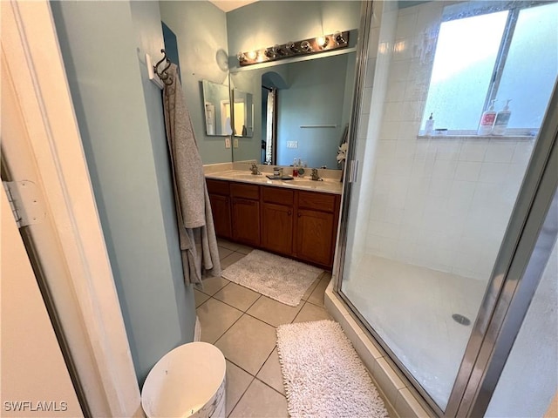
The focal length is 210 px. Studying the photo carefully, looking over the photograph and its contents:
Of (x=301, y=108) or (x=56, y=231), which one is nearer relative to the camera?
(x=56, y=231)

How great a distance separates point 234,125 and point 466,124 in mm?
2308

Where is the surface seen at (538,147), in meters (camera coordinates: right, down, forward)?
(0.72, -0.17, 0.59)

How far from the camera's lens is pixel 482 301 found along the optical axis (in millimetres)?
738

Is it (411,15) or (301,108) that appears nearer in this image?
(411,15)

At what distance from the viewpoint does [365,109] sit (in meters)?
1.44

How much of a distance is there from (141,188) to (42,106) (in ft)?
0.97

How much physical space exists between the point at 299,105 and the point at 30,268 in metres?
2.31

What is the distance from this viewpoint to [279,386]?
3.53ft

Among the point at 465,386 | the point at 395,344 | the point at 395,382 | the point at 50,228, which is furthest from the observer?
the point at 395,344

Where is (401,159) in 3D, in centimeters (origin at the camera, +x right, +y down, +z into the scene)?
(113, -45, 195)

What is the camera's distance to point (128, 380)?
29.0 inches

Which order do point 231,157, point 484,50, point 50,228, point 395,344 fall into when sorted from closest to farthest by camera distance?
point 50,228, point 395,344, point 484,50, point 231,157

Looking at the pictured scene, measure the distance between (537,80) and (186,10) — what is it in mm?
2745

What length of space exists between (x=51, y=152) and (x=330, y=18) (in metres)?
2.36

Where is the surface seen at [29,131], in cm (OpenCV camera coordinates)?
(-56, -17, 47)

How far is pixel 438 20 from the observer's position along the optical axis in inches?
62.9

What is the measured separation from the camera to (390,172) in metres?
2.01

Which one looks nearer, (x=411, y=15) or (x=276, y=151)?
(x=411, y=15)

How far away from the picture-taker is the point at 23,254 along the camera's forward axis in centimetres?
48

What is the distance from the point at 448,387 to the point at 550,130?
3.31 feet

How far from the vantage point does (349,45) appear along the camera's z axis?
1921mm

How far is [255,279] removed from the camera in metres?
1.91
